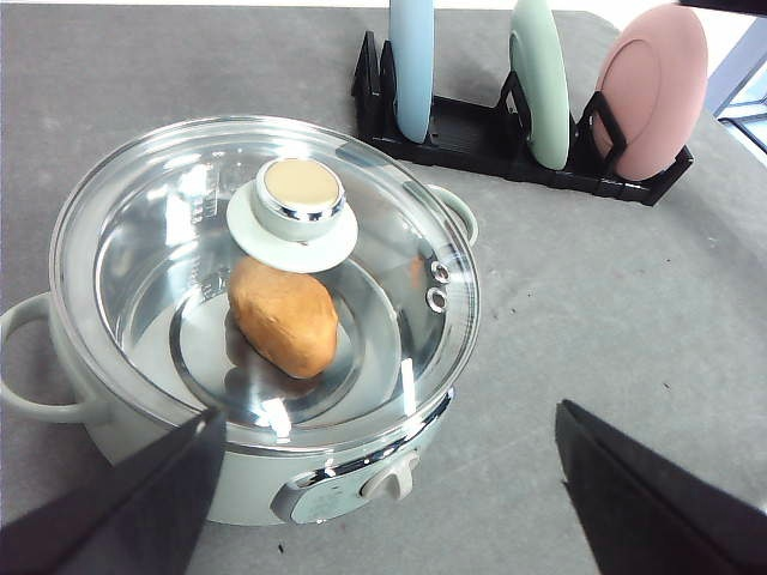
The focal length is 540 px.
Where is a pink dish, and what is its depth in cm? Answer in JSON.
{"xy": [653, 77], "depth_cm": 60.4}
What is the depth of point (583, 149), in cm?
71.9
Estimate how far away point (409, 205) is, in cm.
39.8
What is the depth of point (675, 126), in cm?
60.1
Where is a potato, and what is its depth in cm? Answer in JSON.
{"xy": [283, 310], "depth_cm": 33.8}
